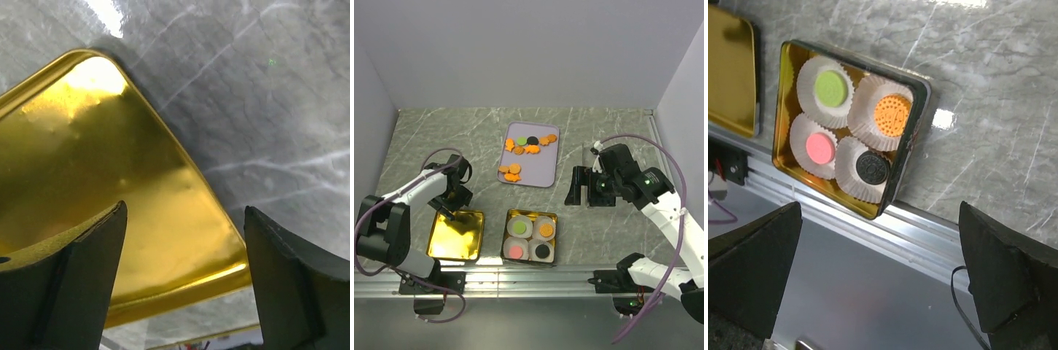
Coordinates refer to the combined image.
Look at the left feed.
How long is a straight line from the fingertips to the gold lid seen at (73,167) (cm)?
Approx. 6.8 cm

